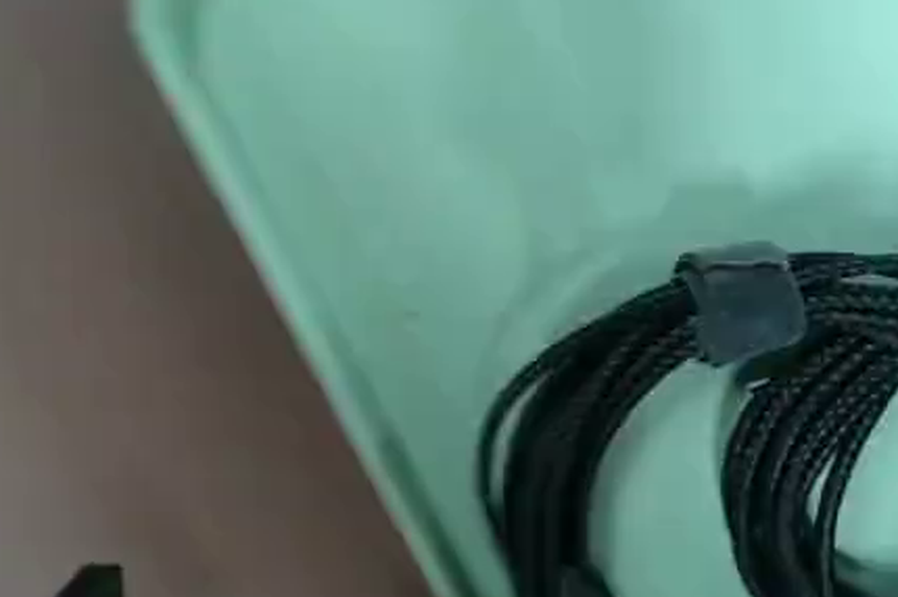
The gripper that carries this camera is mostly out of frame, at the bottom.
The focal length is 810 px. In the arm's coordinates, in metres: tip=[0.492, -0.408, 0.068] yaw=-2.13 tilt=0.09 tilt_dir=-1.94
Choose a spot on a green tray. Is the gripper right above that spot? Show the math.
Green tray: pixel (485, 61)
Spot straight below the gripper: (343, 478)
Error right in the image ≈ 0.037 m
Error up in the image ≈ 0.112 m
Image right, in the arm's axes = (cos(yaw), sin(yaw)) = (cos(-2.13), sin(-2.13)) = (-0.531, -0.848)
Image up, in the arm's axes = (-sin(yaw), cos(yaw)) = (0.848, -0.531)
Move = error right × image right + error up × image up = 0.037 × (-0.531, -0.848) + 0.112 × (0.848, -0.531) = (0.075, -0.091) m
New position = tip + move = (0.492, -0.408) + (0.075, -0.091) = (0.567, -0.499) m
Distance to move = √(0.075² + (-0.091)²) = 0.118 m
Lined up (within 0.02 m)? 0.118 ≥ 0.02, so no
